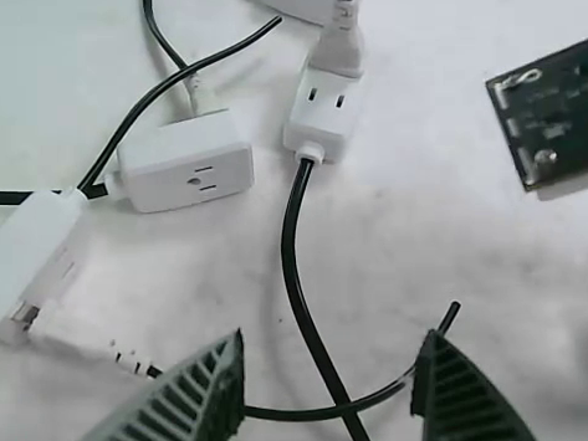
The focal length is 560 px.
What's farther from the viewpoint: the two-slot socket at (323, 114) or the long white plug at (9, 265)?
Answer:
The two-slot socket, I'd say.
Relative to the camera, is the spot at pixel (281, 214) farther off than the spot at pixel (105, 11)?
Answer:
no
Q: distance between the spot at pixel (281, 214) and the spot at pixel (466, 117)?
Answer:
About 103 millimetres.
